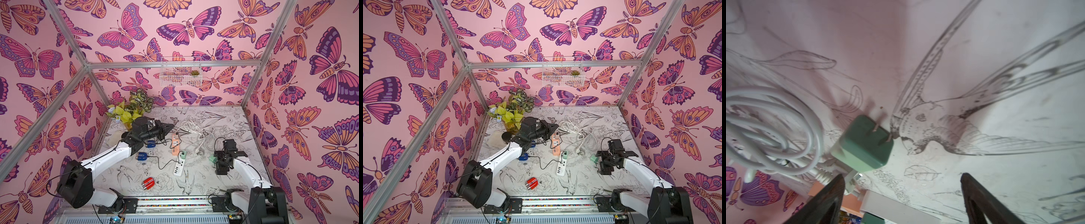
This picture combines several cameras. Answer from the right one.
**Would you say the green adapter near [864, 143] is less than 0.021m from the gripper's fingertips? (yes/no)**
no

